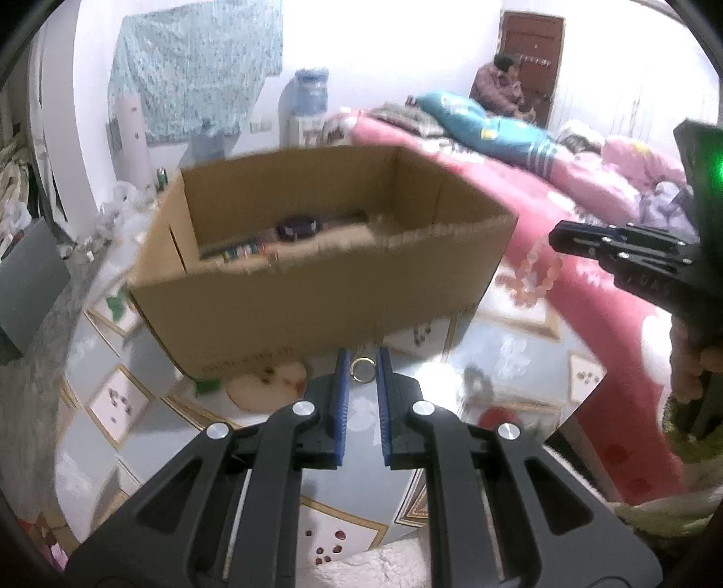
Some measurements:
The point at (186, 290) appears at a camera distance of 13.3 cm.
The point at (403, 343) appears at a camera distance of 24.7 cm.
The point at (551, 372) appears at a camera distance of 22.6 cm.
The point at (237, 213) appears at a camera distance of 32.7 cm.
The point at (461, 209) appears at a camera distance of 27.9 cm.
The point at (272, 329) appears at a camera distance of 18.4 cm.
